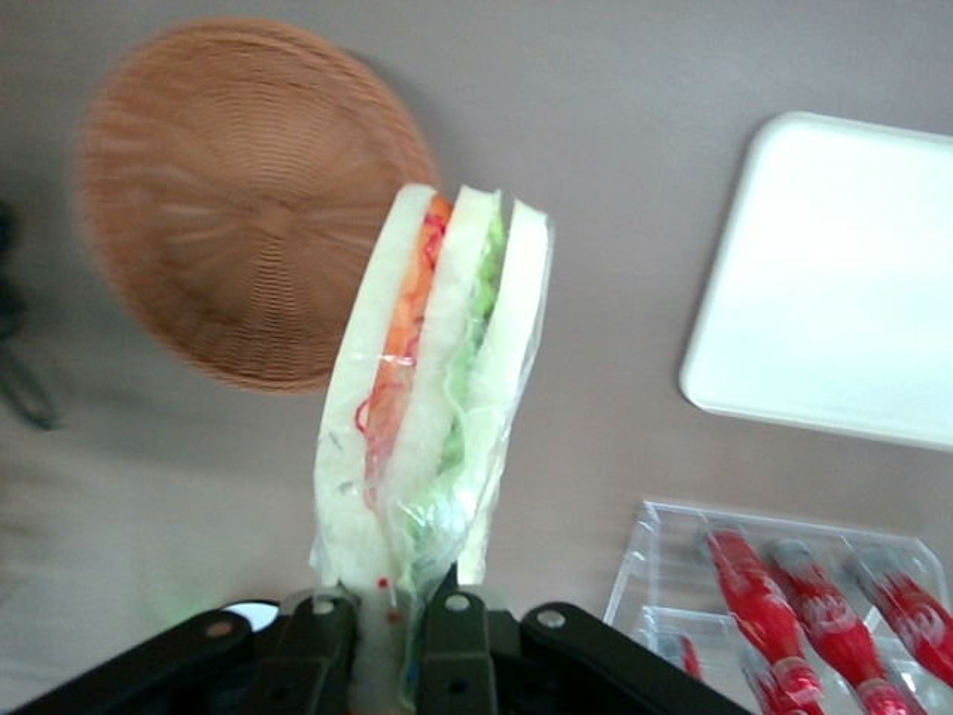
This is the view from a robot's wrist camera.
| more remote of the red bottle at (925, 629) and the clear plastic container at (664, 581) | the clear plastic container |
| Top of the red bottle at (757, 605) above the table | 20.6 centimeters |
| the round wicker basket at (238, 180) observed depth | 49.1 centimeters |
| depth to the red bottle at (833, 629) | 48.3 centimeters |
